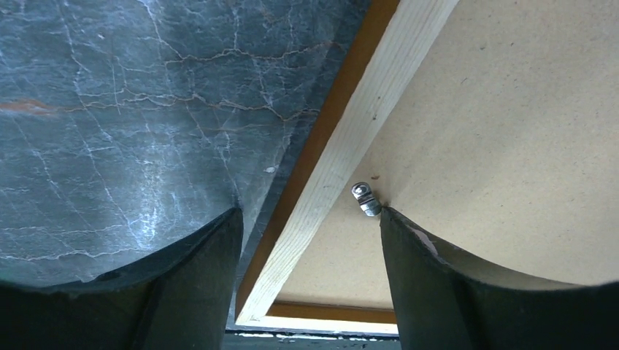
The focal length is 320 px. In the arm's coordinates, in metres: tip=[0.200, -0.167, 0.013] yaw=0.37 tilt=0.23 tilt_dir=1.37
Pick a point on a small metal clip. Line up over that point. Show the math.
Small metal clip: pixel (370, 205)
Spot straight below the gripper: (310, 215)
Gap right in the image ≈ 0.027 m
Gap up in the image ≈ 0.006 m
Image right, in the arm's axes = (cos(yaw), sin(yaw)) = (cos(0.37), sin(0.37)) = (0.932, 0.362)
Image up, in the arm's axes = (-sin(yaw), cos(yaw)) = (-0.362, 0.932)
Move = gap right × image right + gap up × image up = 0.027 × (0.932, 0.362) + 0.006 × (-0.362, 0.932) = (0.023, 0.015) m
Target = tip + move = (0.200, -0.167) + (0.023, 0.015) = (0.223, -0.152) m
Length of the move = √(0.023² + 0.015²) = 0.027 m
Already lined up (within 0.02 m)? 0.027 ≥ 0.02, so no
